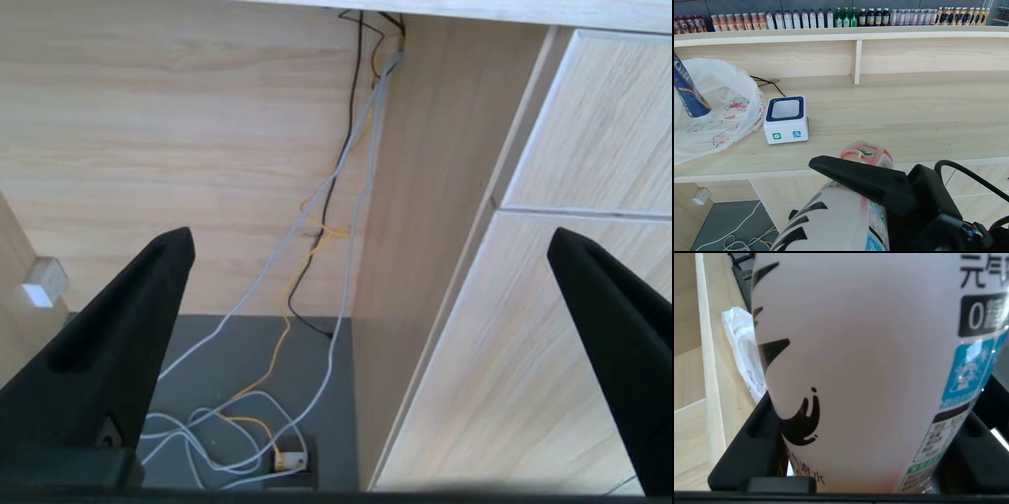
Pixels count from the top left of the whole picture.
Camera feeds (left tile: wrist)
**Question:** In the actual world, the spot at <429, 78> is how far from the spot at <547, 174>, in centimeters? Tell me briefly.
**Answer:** It's about 24.8cm.

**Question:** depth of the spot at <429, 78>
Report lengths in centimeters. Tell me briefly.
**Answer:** It's 52.3cm away.

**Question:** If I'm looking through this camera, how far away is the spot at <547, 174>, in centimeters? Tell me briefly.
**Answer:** Roughly 32.3cm.

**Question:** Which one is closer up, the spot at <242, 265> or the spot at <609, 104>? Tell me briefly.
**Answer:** The nearer one is the spot at <609, 104>.

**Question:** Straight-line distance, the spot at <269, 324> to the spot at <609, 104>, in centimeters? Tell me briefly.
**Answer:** It's about 97.8cm.

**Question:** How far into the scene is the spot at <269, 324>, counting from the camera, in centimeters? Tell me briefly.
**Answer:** Its depth is about 115.9cm.

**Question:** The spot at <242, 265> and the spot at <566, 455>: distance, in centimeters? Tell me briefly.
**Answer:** That's roughly 73.2cm.

